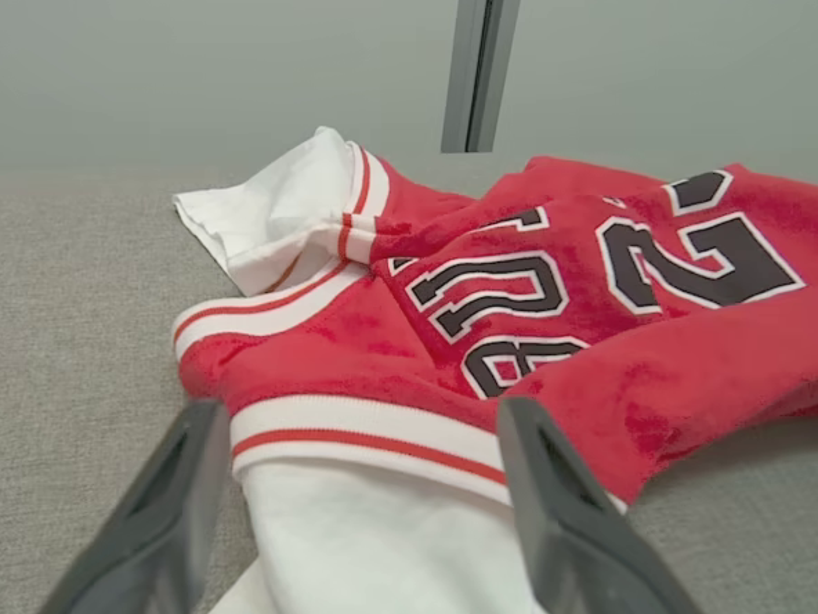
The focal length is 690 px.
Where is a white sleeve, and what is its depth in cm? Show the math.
Pixel: (254, 219)
Opposite edges: (209, 251), (354, 183)
Apparent size = √((354 - 209)² + (251 - 183)²) = 160 px
True size ≈ 7.5 cm
Depth = focal length × true size / apparent size = 690 × 7.5 / 160 = 32.3 cm
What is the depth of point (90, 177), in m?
0.404
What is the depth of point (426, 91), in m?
0.717
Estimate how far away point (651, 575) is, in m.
0.070
